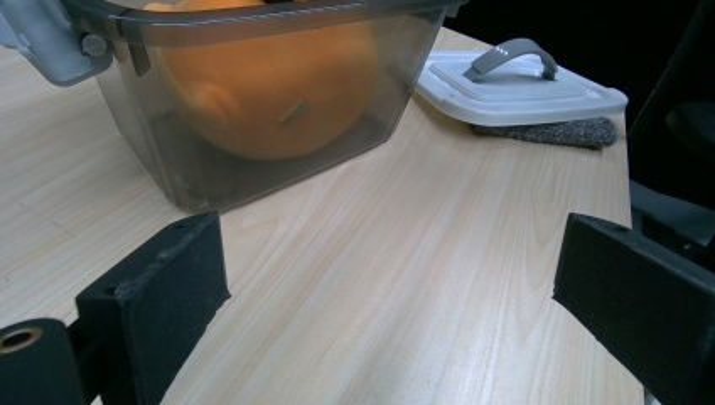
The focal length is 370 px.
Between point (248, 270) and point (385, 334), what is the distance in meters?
0.09

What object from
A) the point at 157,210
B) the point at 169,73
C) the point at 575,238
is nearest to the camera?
the point at 575,238

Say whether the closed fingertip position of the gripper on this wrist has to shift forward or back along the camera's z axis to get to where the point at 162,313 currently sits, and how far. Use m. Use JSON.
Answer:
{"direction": "back", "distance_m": 0.046}

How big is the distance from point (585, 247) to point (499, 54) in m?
0.36

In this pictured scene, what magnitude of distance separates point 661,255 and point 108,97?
0.27 meters

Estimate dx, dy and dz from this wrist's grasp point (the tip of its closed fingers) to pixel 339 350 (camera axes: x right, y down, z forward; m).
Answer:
(-0.019, 0.069, 0.076)

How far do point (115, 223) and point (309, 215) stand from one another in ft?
0.38

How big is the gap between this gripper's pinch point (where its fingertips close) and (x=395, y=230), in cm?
14.1

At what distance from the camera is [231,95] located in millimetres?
176

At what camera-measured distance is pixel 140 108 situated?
16.9 centimetres

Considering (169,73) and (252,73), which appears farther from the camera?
(252,73)

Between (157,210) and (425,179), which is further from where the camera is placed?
(425,179)

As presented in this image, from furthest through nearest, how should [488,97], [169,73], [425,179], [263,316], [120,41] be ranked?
1. [488,97]
2. [425,179]
3. [263,316]
4. [169,73]
5. [120,41]

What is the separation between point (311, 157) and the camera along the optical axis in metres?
0.26

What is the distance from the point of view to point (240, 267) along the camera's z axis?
0.696 feet

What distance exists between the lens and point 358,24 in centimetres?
19.7

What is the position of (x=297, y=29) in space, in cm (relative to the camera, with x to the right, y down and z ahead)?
(-2.7, -7.8, 16.3)

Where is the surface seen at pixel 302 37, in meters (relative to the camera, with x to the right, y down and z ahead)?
(-0.027, -0.080, 0.178)

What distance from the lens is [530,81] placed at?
410mm

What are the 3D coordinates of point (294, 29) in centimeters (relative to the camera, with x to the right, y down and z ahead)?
(-2.8, -7.7, 16.2)

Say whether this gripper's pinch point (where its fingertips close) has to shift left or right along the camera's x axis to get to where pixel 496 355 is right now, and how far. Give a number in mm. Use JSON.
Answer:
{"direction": "right", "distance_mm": 68}

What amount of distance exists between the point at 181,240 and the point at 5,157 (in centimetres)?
25.4

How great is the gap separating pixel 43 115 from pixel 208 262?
0.28 meters

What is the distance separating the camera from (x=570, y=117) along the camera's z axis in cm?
36.9

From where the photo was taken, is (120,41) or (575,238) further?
(120,41)

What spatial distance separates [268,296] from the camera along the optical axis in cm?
20.3

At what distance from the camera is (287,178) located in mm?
255
